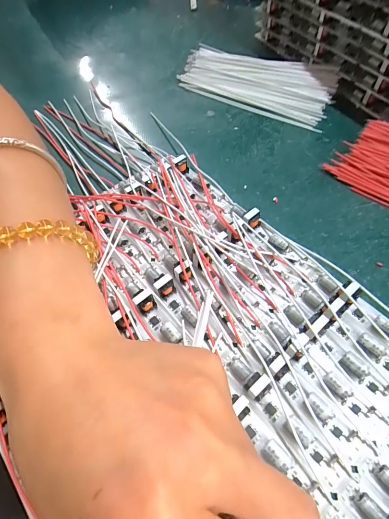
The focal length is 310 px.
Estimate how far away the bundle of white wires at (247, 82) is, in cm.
28.7
